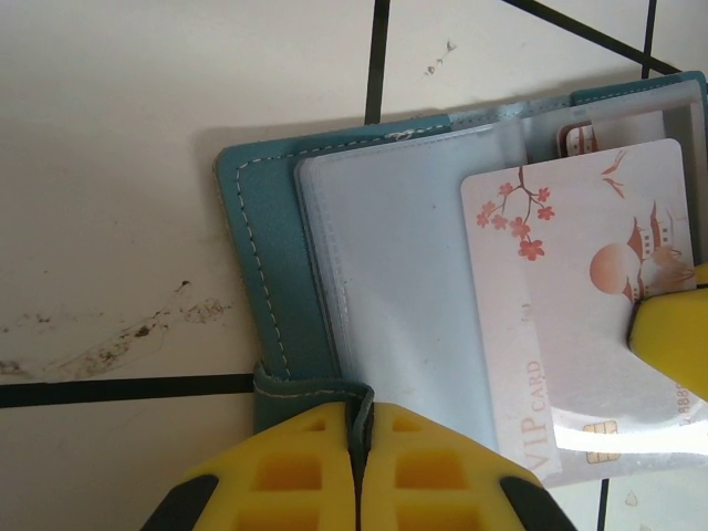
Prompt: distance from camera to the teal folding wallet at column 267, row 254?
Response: 8.6 centimetres.

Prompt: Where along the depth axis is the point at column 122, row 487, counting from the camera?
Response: 8.1 centimetres.

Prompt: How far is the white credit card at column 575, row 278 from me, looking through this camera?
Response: 11.0 centimetres.

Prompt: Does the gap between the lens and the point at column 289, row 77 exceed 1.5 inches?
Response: Yes.

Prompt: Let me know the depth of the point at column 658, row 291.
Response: 11.4 centimetres.

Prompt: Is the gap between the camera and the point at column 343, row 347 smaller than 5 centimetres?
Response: No.

